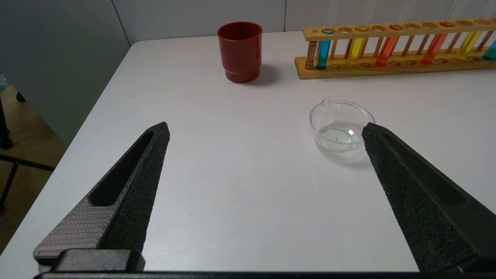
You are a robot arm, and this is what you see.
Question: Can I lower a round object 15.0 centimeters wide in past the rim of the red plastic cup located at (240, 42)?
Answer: No

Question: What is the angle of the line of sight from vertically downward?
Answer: 42°

